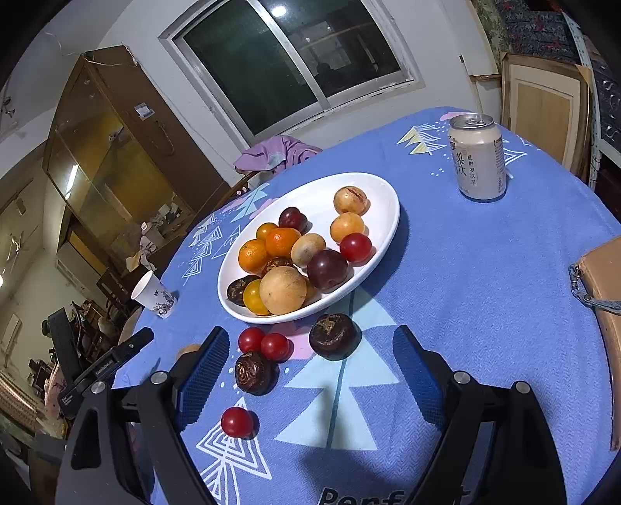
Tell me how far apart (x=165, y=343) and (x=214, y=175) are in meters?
1.312

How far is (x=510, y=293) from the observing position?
0.462ft

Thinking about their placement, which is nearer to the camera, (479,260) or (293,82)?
(479,260)

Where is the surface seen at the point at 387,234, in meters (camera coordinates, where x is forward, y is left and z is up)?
(0.215, -0.070, 0.029)

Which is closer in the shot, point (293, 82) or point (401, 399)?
point (401, 399)

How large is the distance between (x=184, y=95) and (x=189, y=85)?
0.075m

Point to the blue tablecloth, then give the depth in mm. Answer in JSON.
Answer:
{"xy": [485, 291], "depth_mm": 156}

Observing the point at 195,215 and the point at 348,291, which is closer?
the point at 348,291

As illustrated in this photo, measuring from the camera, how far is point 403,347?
3.93 inches

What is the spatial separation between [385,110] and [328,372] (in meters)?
1.335

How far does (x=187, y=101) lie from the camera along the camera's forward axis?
3.473ft

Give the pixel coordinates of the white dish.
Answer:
(384, 233)

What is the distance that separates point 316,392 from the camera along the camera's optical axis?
0.178 m

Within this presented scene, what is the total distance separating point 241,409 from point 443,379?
177 millimetres

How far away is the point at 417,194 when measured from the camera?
0.281m

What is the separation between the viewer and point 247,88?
115.2 centimetres

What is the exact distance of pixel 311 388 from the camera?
0.183 metres

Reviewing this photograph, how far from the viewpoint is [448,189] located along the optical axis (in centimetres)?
25.7

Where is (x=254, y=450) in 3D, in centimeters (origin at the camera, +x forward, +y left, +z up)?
(15.9, 5.1, -16.3)

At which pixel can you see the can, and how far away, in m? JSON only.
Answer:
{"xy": [478, 157], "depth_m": 0.179}
